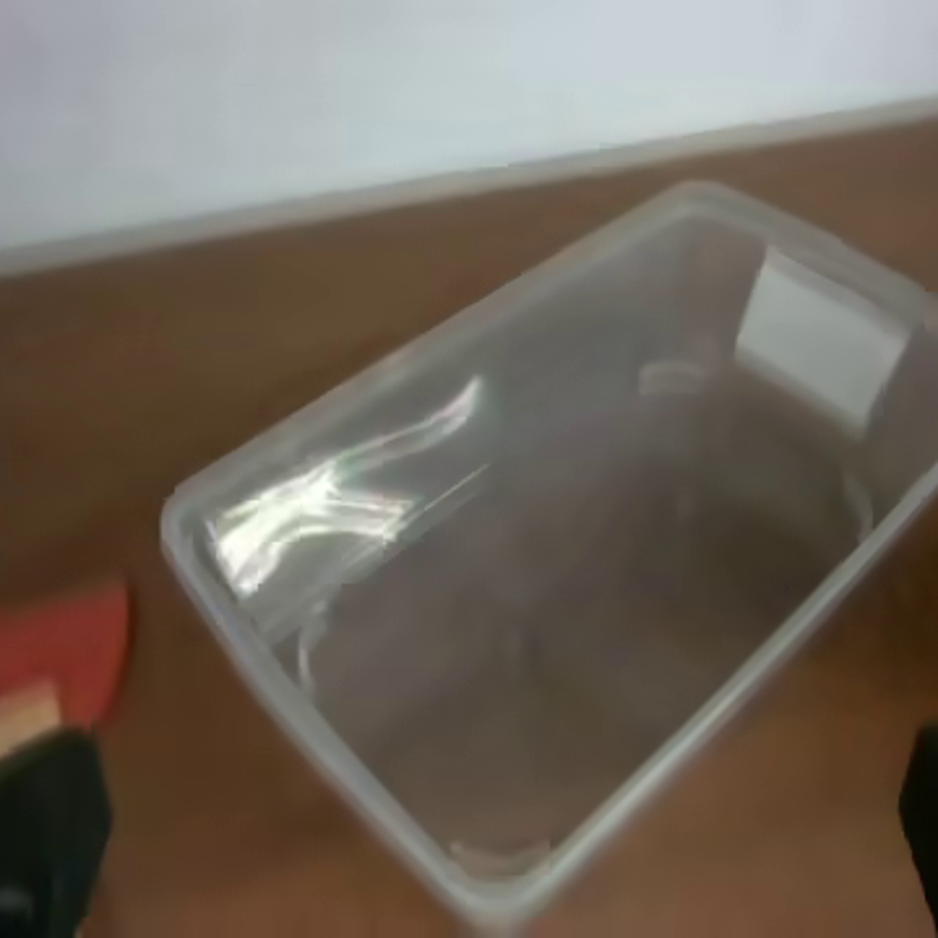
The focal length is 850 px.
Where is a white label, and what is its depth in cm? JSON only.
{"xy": [816, 342], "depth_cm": 42.7}
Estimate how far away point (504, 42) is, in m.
0.547
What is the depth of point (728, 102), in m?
0.633
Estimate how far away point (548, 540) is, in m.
0.416
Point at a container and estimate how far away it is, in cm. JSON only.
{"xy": [522, 551], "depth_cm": 41.1}
